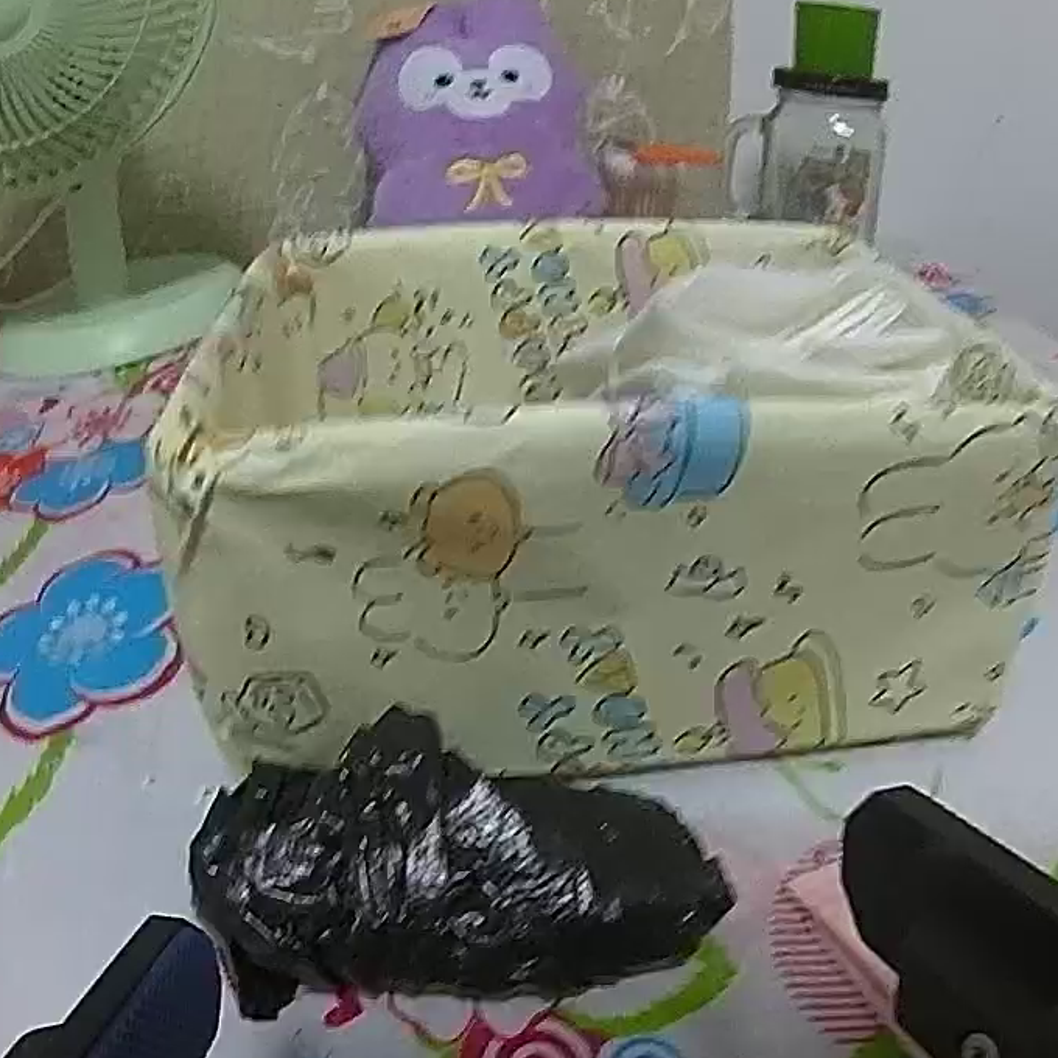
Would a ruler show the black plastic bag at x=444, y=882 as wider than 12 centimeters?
No
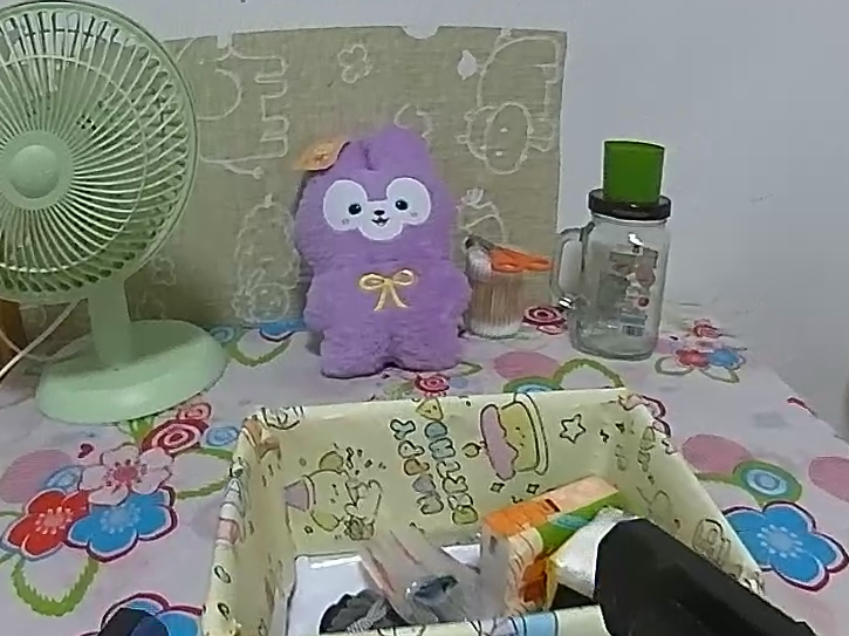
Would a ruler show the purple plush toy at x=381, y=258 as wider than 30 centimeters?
No
